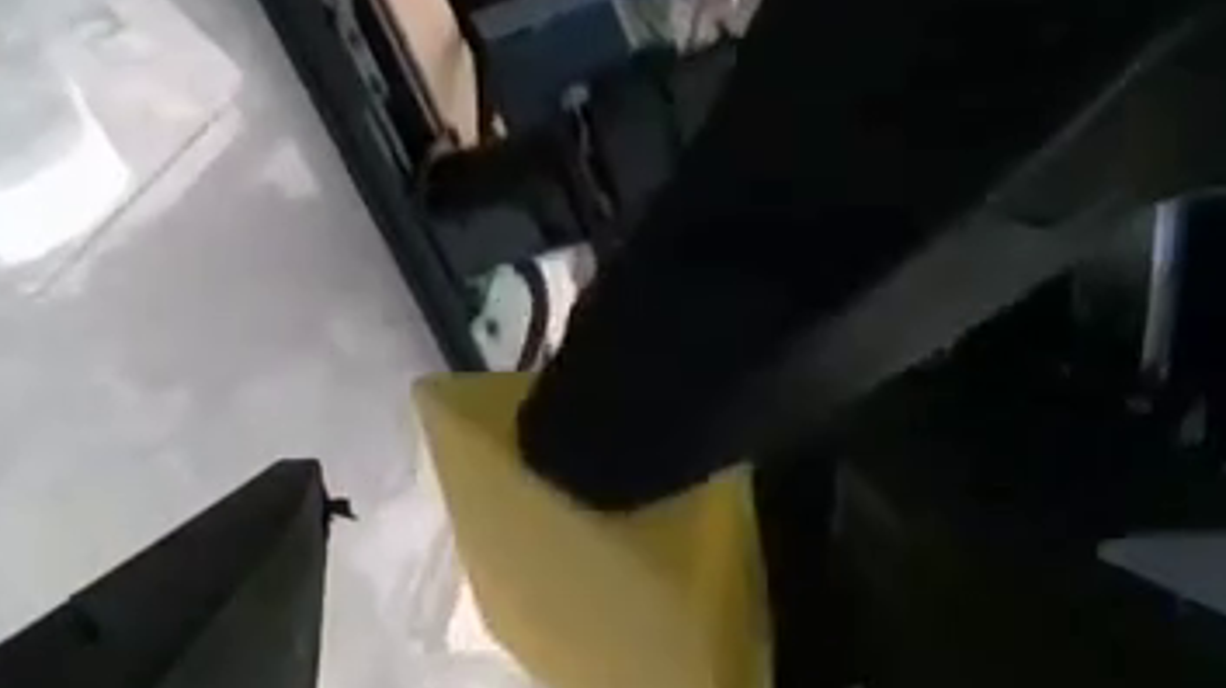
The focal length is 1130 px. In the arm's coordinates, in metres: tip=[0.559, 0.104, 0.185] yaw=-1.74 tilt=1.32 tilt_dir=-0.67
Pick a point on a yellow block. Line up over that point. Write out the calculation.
Yellow block: at (623, 592)
Spot straight below the gripper: (566, 526)
Gap right in the picture ≈ -0.006 m, ignoring height (the point only appears right of the landing spot because of the viewpoint)
Gap up in the picture ≈ -0.011 m
Picture right, in the arm's axes = (cos(yaw), sin(yaw)) = (cos(-1.74), sin(-1.74)) = (-0.168, -0.986)
Picture up, in the arm's axes = (-sin(yaw), cos(yaw)) = (0.986, -0.168)
Move = gap right · picture right + gap up · picture up = -0.006 · (-0.168, -0.986) + (-0.011) · (0.986, -0.168) = (-0.010, 0.008) m
Target = tip + move = (0.559, 0.104) + (-0.010, 0.008) = (0.549, 0.112) m
Length of the move = √((-0.010)² + 0.008²) = 0.013 m
Already lined up (within 0.02 m)? 0.013 < 0.02, so yes
